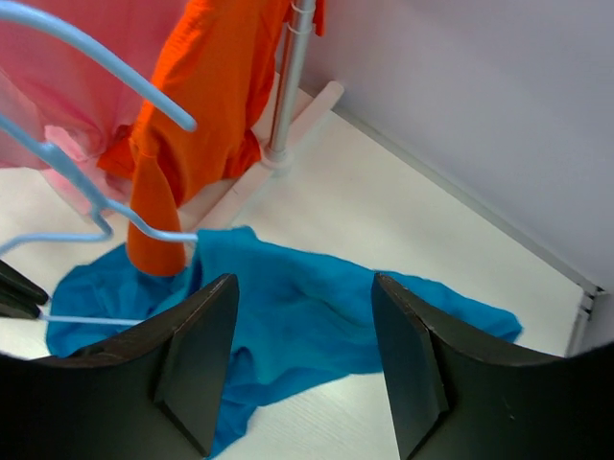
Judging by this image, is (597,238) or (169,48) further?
(597,238)

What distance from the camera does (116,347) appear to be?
0.076 meters

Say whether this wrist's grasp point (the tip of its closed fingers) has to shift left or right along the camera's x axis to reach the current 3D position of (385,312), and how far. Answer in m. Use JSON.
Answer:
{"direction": "right", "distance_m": 0.026}

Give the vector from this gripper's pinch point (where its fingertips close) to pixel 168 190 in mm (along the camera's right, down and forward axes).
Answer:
(-111, -52, 159)

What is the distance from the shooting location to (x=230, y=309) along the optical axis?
0.446 feet

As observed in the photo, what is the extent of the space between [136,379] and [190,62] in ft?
0.787

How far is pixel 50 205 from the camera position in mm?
502

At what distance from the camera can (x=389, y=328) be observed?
0.371ft

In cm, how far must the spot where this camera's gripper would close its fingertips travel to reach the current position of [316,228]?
42.8

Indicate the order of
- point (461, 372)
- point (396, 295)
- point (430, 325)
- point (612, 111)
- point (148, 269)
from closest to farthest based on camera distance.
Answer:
point (461, 372) < point (430, 325) < point (396, 295) < point (148, 269) < point (612, 111)

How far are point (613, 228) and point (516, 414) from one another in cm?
66.7

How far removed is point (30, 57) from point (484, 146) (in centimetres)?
58.0

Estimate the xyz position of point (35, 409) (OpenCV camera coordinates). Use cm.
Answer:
(-3.3, 2.2, 4.6)

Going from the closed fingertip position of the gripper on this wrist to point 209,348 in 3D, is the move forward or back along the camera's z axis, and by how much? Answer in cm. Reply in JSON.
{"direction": "back", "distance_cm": 4.1}

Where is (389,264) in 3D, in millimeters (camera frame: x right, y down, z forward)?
(132, 56, 581)

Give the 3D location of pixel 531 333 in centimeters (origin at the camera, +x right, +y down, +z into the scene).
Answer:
(36.0, 16.7, 59.2)

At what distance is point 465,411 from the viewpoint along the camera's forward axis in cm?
6.1

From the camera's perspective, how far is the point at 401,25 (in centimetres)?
51.1

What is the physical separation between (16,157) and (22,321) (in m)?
0.211

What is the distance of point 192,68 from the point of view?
0.849 feet

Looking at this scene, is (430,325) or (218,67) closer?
(430,325)

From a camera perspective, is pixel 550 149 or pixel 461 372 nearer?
pixel 461 372

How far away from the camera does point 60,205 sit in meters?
0.505

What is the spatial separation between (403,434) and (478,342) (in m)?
0.040

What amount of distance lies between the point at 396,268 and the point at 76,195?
0.463 meters

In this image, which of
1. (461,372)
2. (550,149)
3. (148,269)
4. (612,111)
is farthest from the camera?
(550,149)

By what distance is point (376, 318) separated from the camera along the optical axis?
5.39 inches
